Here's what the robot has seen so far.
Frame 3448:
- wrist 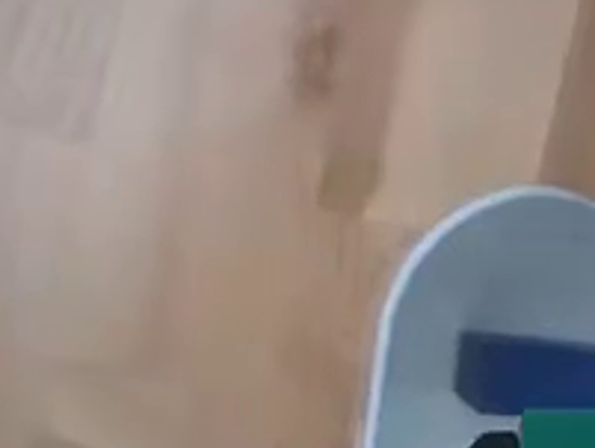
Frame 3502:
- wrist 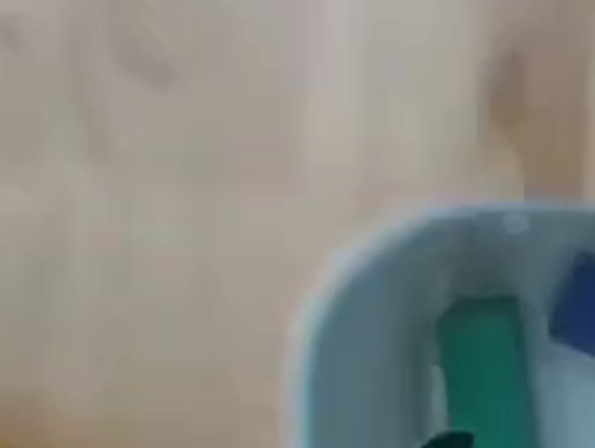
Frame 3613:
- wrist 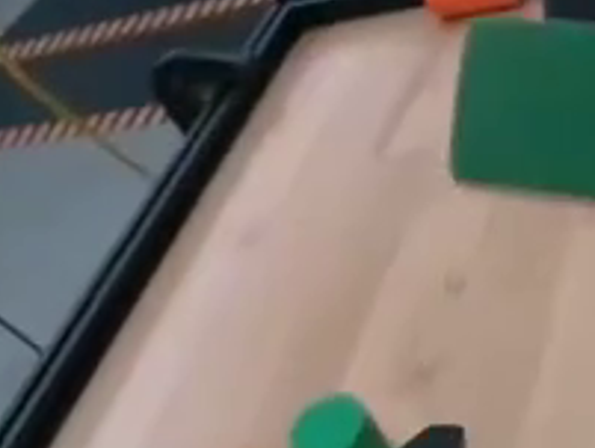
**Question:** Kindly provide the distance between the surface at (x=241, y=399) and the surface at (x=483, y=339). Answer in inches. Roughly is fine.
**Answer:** ~5 inches

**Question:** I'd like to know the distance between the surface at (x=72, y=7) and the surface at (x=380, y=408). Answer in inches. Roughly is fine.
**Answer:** ~142 inches

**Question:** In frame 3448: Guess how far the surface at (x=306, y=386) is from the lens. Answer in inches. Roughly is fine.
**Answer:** ~8 inches

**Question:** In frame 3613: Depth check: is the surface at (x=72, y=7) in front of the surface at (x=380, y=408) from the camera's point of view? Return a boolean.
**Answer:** false

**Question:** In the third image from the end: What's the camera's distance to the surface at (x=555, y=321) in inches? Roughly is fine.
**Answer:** ~8 inches

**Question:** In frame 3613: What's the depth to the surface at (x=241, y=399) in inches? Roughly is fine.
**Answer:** ~18 inches

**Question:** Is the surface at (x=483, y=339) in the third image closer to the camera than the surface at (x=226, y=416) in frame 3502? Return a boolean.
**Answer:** false

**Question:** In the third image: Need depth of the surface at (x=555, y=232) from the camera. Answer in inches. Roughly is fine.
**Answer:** ~17 inches

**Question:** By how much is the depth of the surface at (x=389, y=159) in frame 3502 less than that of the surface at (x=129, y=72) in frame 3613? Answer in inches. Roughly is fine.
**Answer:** 118 inches

